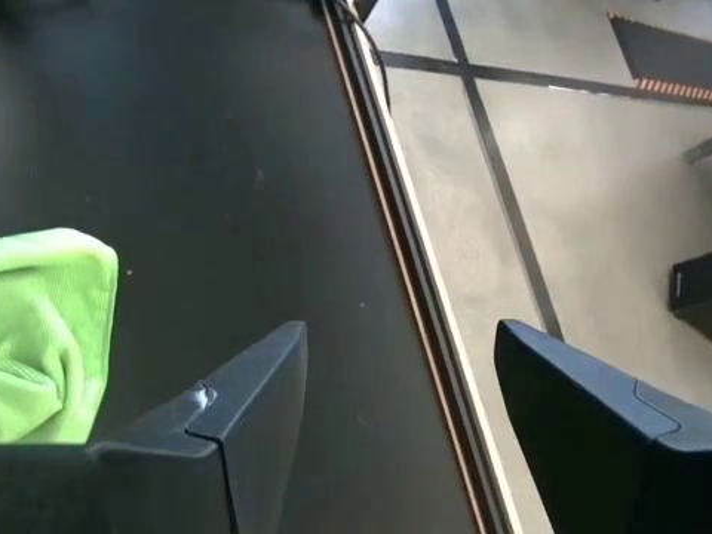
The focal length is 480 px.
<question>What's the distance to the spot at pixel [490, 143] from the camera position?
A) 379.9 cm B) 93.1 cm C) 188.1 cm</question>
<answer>C) 188.1 cm</answer>
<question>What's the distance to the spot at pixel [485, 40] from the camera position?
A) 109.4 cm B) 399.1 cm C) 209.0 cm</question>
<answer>C) 209.0 cm</answer>
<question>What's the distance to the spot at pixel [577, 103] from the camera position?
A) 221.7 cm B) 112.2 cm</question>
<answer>A) 221.7 cm</answer>
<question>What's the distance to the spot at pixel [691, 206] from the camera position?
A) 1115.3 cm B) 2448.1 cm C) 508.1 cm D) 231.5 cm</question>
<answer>D) 231.5 cm</answer>
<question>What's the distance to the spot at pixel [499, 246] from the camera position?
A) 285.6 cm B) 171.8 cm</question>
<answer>B) 171.8 cm</answer>
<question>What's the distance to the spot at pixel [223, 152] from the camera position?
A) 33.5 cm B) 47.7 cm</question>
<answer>B) 47.7 cm</answer>
